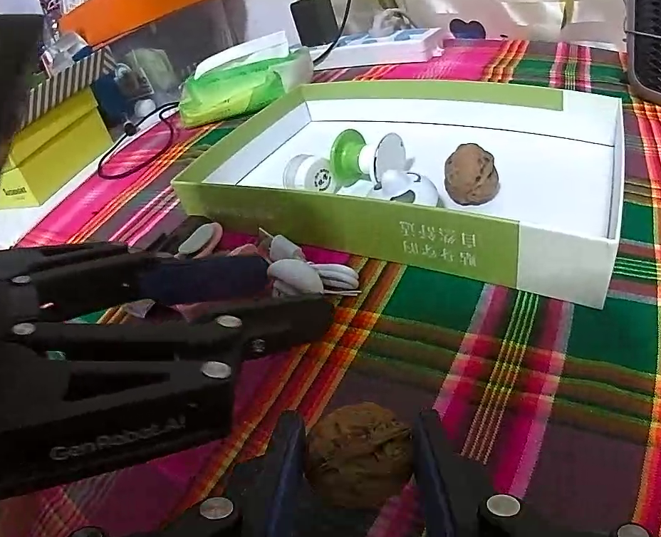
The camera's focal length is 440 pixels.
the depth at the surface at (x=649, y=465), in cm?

Roughly 10.0 centimeters

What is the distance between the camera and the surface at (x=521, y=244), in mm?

Roughly 152 millimeters

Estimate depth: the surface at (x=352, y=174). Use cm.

Roughly 25.0 centimeters

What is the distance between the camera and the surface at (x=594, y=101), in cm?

Roughly 21.8 centimeters

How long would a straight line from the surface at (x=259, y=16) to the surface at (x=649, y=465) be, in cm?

Roughly 74.6 centimeters

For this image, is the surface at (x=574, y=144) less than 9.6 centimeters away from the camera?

No

